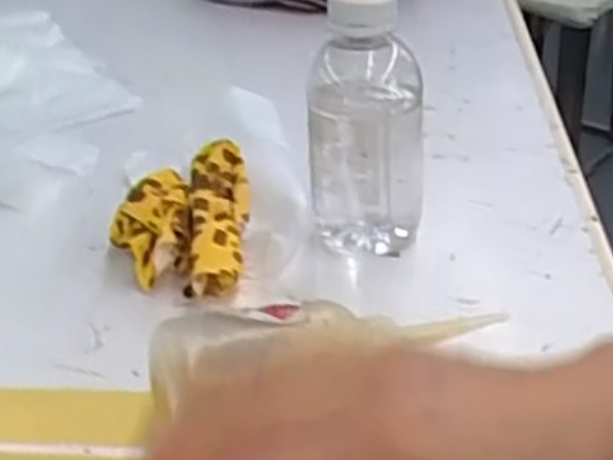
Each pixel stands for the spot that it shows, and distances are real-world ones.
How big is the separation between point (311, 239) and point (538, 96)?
0.310 meters

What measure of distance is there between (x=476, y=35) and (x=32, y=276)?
516 millimetres

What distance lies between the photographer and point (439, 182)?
25.54 inches

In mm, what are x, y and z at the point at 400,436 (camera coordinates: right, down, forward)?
(27, 60, 269)

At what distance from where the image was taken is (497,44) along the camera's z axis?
893 millimetres

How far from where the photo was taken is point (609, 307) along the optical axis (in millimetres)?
513

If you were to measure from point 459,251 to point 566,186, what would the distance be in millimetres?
128

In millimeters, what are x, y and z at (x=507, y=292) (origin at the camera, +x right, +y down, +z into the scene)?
(115, 36, 523)

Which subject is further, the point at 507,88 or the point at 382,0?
the point at 507,88

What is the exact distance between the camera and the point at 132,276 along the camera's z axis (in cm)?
54.8

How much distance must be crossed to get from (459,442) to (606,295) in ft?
0.935

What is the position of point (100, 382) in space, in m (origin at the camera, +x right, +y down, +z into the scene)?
(-0.107, 0.079, 0.484)

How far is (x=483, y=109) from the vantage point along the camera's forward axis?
76.5cm

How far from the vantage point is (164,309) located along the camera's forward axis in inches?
20.74

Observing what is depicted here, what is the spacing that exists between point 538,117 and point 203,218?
34.6 cm

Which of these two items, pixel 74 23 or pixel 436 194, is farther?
pixel 74 23

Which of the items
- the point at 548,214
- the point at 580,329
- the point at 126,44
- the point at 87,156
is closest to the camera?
the point at 580,329

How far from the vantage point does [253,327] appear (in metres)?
0.405

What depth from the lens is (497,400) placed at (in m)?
0.282

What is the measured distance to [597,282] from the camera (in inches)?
21.18

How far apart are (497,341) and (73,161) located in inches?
14.19

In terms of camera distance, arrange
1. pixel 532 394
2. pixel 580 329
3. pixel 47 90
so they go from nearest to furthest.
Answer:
pixel 532 394 < pixel 580 329 < pixel 47 90

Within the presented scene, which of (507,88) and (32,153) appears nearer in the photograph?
(32,153)
